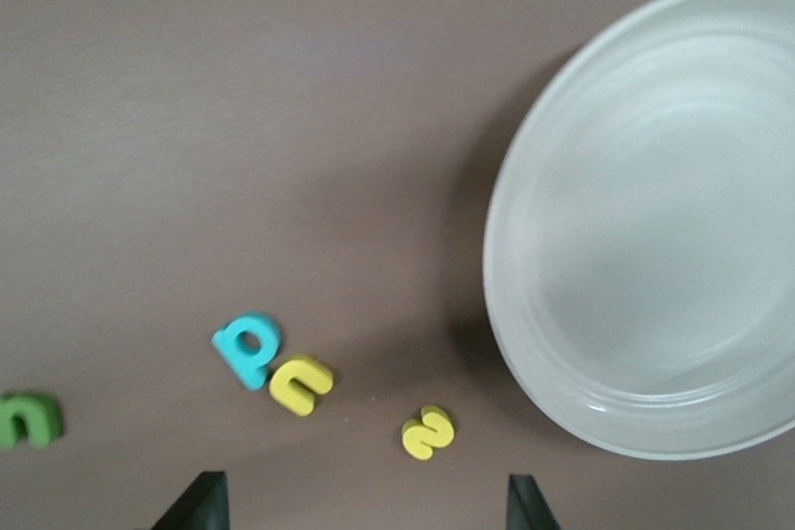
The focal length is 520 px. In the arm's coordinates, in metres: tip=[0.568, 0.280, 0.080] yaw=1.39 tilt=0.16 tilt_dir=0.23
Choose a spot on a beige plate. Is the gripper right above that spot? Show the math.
Beige plate: pixel (672, 218)
Where the gripper would land: (370, 382)
Gap right in the image: about 0.136 m
Gap up in the image: about 0.076 m
Image right, in the arm's axes = (cos(yaw), sin(yaw)) = (cos(1.39), sin(1.39)) = (0.180, 0.984)
Image up, in the arm's axes = (-sin(yaw), cos(yaw)) = (-0.984, 0.180)
Move = gap right * image right + gap up * image up = 0.136 * (0.180, 0.984) + 0.076 * (-0.984, 0.180) = (-0.050, 0.148) m
Target = tip + move = (0.568, 0.280) + (-0.050, 0.148) = (0.518, 0.428) m
Length of the move = sqrt((-0.050)^2 + 0.148^2) = 0.156 m
Lined up (within 0.02 m)? 0.156 >= 0.02, so no
